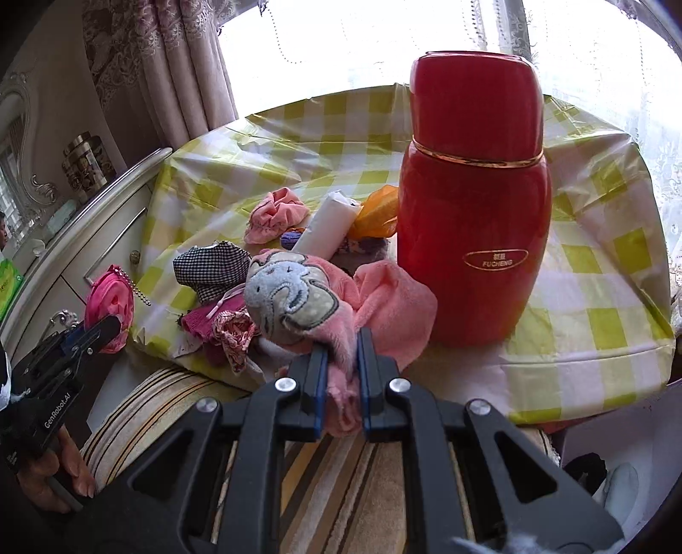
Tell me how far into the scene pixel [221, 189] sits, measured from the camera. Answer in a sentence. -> The depth of pixel [221, 189] is 48.2 centimeters.
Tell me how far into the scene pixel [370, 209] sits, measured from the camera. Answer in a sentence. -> The depth of pixel [370, 209] is 25.7 centimeters.
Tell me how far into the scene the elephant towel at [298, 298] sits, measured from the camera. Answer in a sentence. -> The depth of the elephant towel at [298, 298] is 11.7 centimeters.
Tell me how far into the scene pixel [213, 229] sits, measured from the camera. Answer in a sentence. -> The depth of pixel [213, 229] is 43.7 centimeters.
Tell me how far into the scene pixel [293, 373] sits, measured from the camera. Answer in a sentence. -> The depth of pixel [293, 373] is 8.7 centimeters.
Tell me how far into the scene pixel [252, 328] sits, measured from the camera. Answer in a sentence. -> The depth of pixel [252, 328] is 21.8 centimeters.
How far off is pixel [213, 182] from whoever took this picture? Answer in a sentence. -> Along the camera's viewing axis, pixel [213, 182] is 47.2 centimeters out.
